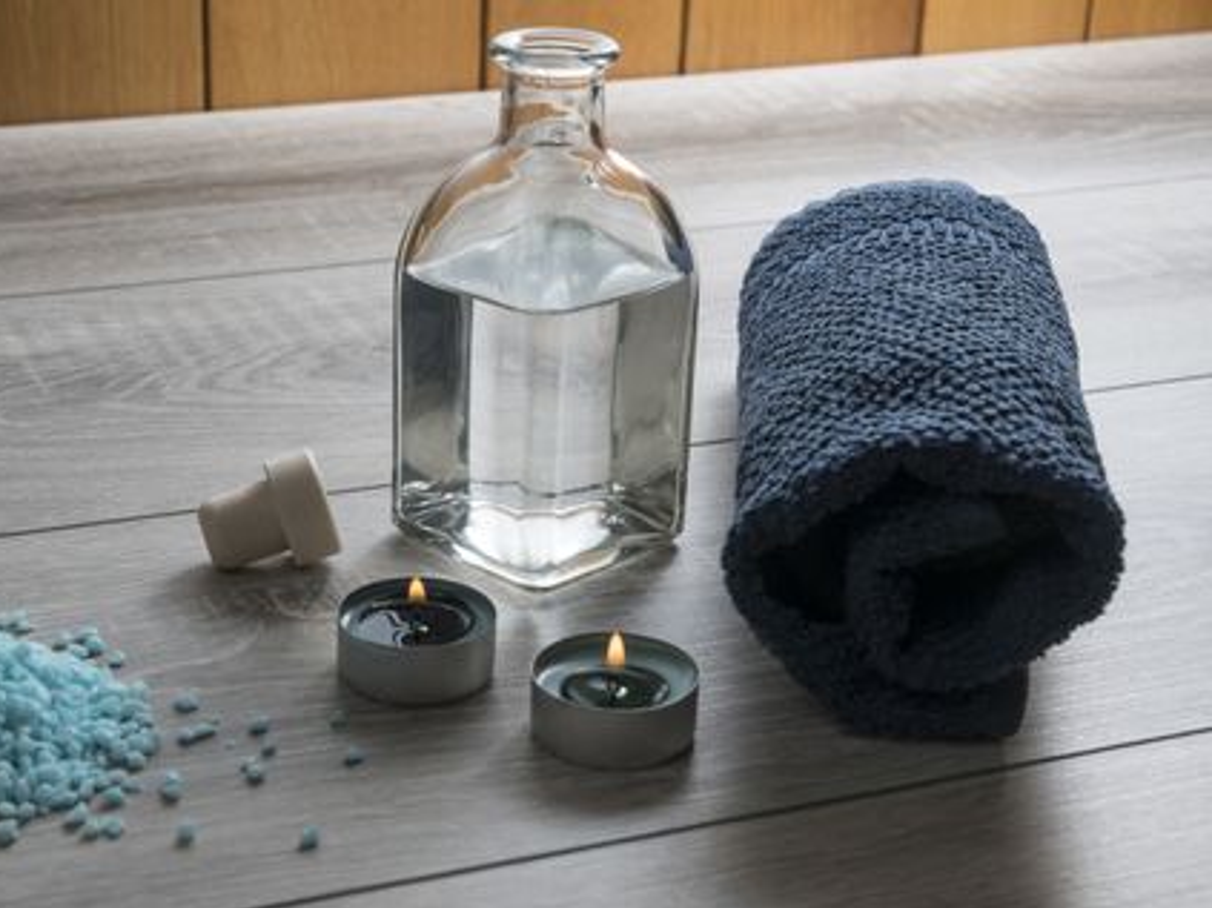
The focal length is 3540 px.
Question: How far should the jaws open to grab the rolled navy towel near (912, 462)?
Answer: Best guess: 8.2 centimetres.

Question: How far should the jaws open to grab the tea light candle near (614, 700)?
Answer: Best guess: 3.8 centimetres.

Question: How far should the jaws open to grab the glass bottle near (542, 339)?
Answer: Best guess: 7.3 centimetres.

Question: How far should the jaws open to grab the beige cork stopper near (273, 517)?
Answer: Best guess: 2.7 centimetres.

